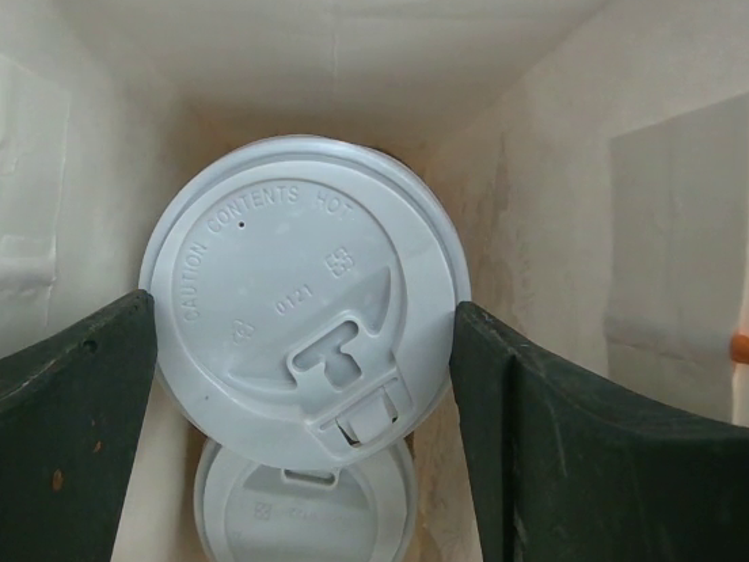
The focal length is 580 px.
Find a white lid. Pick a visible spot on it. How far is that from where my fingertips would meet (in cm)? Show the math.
Where the fingertips would meet: at (301, 307), depth ≈ 14.9 cm
White lid: at (304, 280), depth ≈ 14.4 cm
Forward = object depth - fingertip depth = 14.4 - 14.9 = -0.5 cm
Right of the fingertips ≈ 0.1 cm
Down from the fingertips ≈ -0.7 cm
Distance = √(forward² + right² + down²) = √((-0.5)² + 0.1² + (-0.7)²) = 0.9 cm
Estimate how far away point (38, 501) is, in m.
0.09
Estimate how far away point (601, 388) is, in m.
0.09
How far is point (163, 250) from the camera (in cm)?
14.3
